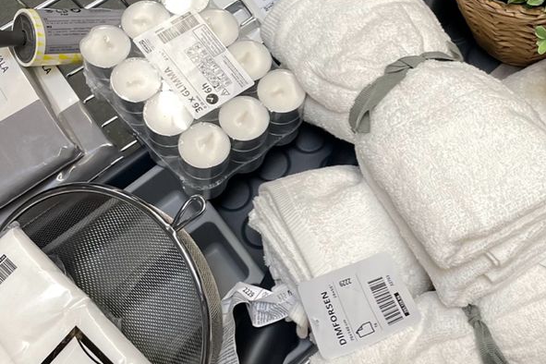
camera range to the white tealight candle at (135, 83) (mm):
785
the woven wicker basket planter at (502, 21) depth (from camera) (mm):
768
distance from the stack of white towels at (439, 224) to the woven wicker basket planter at (502, 21) (mm):
165
farther-by the pack of tealight candles at (193, 85) vs the stack of white towels at (439, 224) (mm):
104
